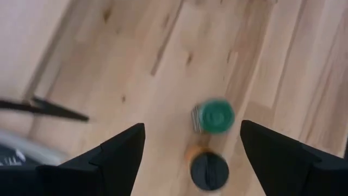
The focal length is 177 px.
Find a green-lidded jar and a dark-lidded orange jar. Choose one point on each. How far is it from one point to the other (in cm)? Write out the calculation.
Green-lidded jar: at (213, 115), depth ≈ 21.4 cm
Dark-lidded orange jar: at (209, 169), depth ≈ 20.0 cm
Offset across the image ≈ 6.1 cm
Depth offset = 21.4 − 20.0 = 1.4 cm
Distance = √(offset across the image² + depth offset²) = √(6.1² + 1.4²) = 6.3 cm
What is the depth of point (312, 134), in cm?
31.5
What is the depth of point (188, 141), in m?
0.32
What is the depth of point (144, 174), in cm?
30.8
